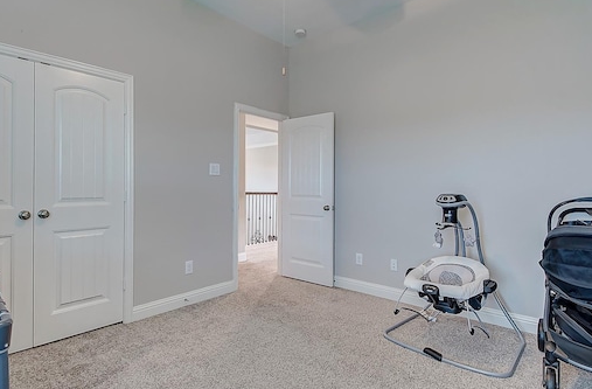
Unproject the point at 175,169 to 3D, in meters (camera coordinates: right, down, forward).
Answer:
(-1.12, -0.23, 3.18)

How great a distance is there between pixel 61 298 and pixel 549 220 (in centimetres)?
348

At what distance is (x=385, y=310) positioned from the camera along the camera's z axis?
128 inches

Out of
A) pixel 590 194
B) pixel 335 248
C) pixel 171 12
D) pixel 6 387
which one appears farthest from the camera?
pixel 335 248

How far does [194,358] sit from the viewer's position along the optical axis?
2.34m

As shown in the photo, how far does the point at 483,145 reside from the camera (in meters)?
2.97

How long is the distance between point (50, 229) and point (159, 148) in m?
1.03

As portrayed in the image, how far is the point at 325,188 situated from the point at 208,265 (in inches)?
58.6

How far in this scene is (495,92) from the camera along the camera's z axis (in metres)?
2.90

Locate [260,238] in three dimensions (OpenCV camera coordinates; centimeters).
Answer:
(-74, 91, 726)

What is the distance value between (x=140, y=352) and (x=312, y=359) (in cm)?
117

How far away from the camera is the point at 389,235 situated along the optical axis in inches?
139

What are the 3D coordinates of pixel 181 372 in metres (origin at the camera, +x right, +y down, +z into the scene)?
(-0.71, 1.09, 2.17)

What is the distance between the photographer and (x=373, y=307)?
10.8ft

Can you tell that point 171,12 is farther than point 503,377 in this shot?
Yes

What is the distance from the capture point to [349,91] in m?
3.79

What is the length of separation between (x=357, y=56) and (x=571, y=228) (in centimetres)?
261

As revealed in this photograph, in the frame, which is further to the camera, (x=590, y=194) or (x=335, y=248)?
(x=335, y=248)

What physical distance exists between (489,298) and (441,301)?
35.3 inches

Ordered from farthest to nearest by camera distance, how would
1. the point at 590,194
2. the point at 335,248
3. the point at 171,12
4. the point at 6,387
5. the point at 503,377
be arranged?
the point at 335,248 → the point at 171,12 → the point at 590,194 → the point at 503,377 → the point at 6,387

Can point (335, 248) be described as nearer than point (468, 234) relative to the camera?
No

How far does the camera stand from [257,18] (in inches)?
140

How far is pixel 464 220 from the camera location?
3.08 metres
